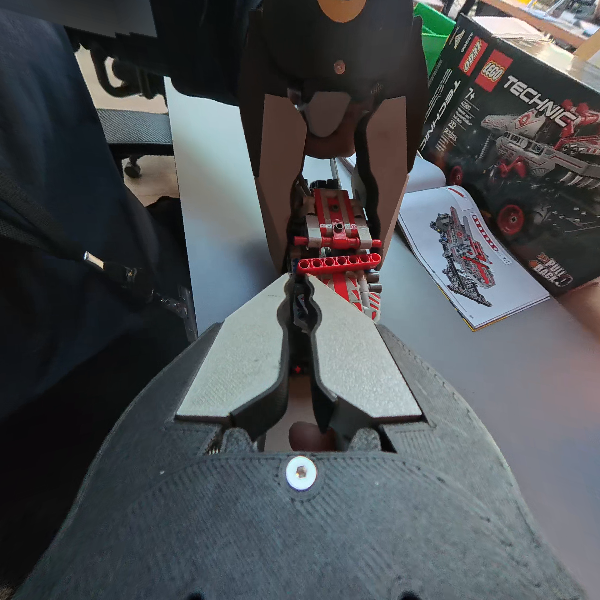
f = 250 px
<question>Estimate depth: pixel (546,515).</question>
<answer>17.2 centimetres.</answer>
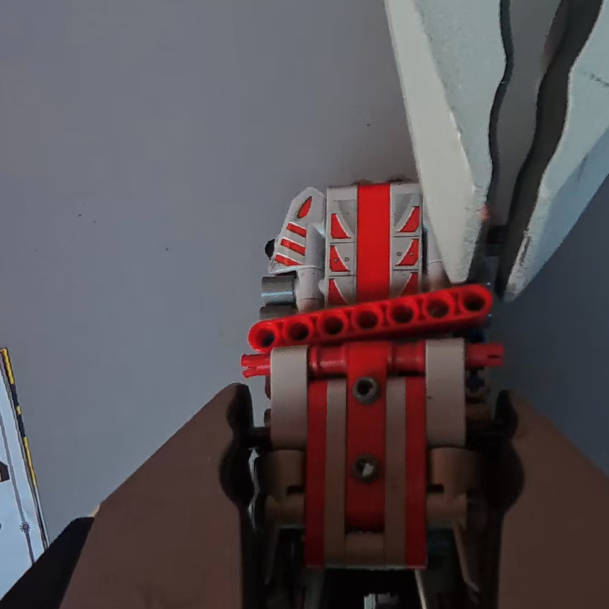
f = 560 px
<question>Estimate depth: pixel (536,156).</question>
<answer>12.2 centimetres.</answer>
